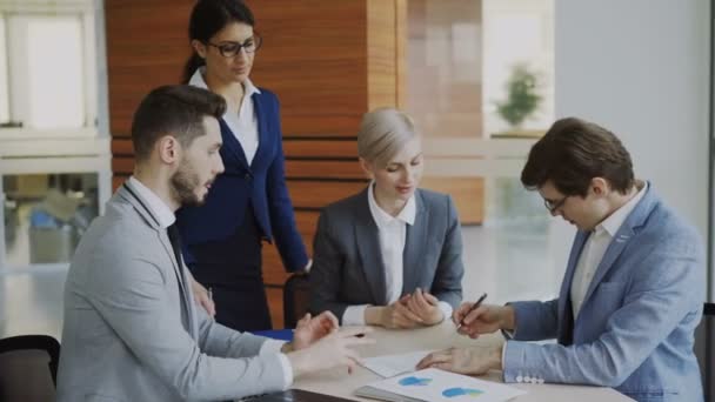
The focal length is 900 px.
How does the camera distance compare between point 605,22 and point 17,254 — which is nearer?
point 605,22

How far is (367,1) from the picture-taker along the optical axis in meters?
5.50

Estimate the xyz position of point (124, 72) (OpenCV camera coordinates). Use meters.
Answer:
(-1.64, -0.90, 6.32)

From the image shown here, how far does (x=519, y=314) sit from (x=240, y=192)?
1.24 metres

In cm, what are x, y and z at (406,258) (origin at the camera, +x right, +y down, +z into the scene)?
(17, 20, 313)

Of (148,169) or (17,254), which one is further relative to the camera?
(17,254)

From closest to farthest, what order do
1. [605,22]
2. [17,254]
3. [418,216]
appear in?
[418,216] → [605,22] → [17,254]

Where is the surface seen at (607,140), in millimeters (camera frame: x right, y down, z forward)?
(636, -154, 2295)

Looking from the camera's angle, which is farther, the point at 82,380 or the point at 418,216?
the point at 418,216

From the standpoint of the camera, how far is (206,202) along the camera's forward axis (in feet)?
11.3

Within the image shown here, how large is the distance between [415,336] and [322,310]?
1.35ft

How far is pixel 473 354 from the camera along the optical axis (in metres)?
2.33

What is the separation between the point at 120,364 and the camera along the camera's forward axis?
7.18 ft

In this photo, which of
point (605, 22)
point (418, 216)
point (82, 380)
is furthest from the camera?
point (605, 22)

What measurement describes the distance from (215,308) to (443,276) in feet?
3.12

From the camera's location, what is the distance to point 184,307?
2.37m

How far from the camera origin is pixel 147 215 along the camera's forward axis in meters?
2.26

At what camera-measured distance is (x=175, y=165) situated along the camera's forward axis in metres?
2.34

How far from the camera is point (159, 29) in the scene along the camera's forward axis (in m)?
6.16

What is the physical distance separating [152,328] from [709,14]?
12.0ft

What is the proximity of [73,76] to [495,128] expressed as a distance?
4.74 metres

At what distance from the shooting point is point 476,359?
2.32m

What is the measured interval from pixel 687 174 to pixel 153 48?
357cm
